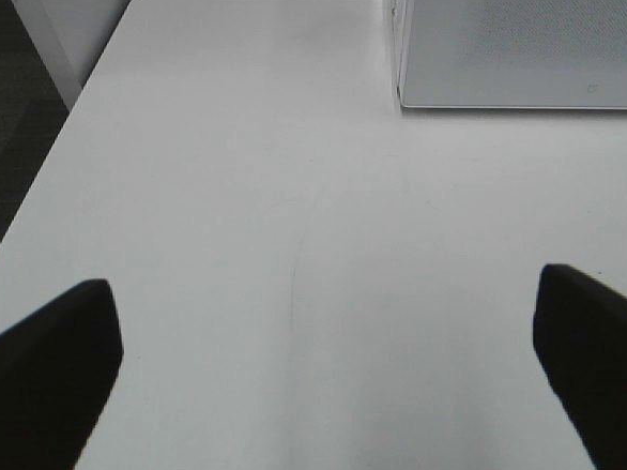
1. What distance along the pointing axis separates the jaws from the microwave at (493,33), in millimetres? Leave out the unit.
369
2. Should the hand be moved left or right to match up with the microwave?
right
